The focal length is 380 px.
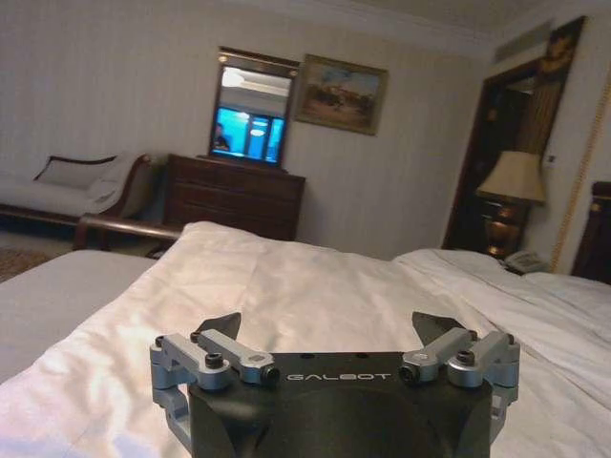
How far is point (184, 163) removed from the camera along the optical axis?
3.109 metres

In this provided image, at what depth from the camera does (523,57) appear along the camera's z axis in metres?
3.045

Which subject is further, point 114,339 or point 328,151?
point 328,151

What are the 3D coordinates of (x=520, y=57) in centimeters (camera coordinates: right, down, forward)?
(177.3, -145.8, 309.0)

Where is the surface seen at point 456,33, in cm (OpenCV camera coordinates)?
(143.1, -190.4, 355.8)

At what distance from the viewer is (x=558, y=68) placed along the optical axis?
2.584m

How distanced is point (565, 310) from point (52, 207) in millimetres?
3318

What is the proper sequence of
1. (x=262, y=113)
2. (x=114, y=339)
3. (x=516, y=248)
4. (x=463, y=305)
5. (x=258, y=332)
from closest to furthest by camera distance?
(x=114, y=339) < (x=258, y=332) < (x=463, y=305) < (x=516, y=248) < (x=262, y=113)

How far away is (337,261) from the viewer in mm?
1546

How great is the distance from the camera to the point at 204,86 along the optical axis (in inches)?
136.87

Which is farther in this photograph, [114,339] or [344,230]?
[344,230]

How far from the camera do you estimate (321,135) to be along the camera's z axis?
143.28 inches

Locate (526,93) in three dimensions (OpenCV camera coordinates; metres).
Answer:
(1.898, -1.214, 3.222)

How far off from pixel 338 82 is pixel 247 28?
0.957 metres

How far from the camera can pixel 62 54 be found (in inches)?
131.47

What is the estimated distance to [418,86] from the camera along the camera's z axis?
11.883 ft

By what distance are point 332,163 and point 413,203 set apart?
0.926 meters

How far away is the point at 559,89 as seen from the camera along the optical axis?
2544 millimetres

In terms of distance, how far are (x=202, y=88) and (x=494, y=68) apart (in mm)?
2720

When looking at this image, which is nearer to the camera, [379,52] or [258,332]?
[258,332]

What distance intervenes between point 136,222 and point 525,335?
1618 millimetres

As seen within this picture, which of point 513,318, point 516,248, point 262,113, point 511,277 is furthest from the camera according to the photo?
point 262,113

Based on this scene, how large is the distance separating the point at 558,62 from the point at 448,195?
4.947 ft
